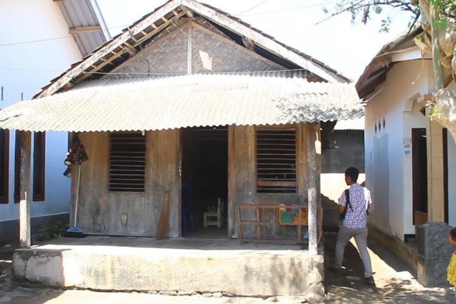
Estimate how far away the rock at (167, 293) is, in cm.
712.5
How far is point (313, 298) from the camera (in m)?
6.598
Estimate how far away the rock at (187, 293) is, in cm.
707.4
